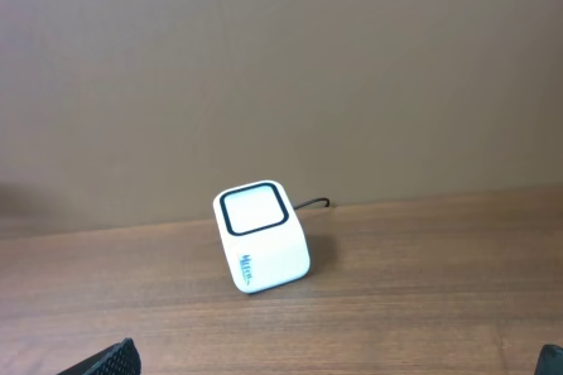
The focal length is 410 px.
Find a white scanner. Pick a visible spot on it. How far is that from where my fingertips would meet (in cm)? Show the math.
Where the fingertips would meet: pixel (335, 364), depth ≈ 9.5 cm
White scanner: pixel (263, 240), depth ≈ 45.2 cm
Ahead = object depth - fingertip depth = 45.2 - 9.5 = 35.7 cm
Right of the fingertips ≈ -8.1 cm
Down from the fingertips ≈ -0.5 cm
Distance = √(ahead² + right² + down²) = √(35.7² + (-8.1)² + (-0.5)²) = 36.6 cm
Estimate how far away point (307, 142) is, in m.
0.601
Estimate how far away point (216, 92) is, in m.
0.583
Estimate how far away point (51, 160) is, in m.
0.664
